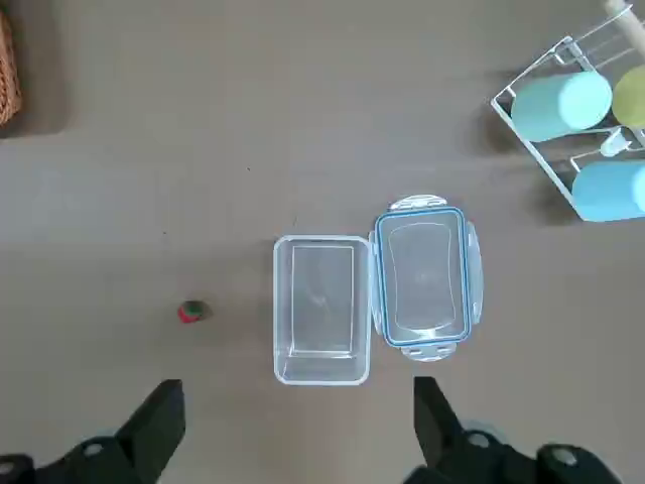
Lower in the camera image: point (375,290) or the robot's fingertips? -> the robot's fingertips
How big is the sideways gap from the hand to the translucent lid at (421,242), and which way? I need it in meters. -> 0.151 m right
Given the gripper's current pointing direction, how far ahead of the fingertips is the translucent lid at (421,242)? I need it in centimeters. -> 42.3 cm
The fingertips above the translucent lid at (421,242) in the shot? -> no
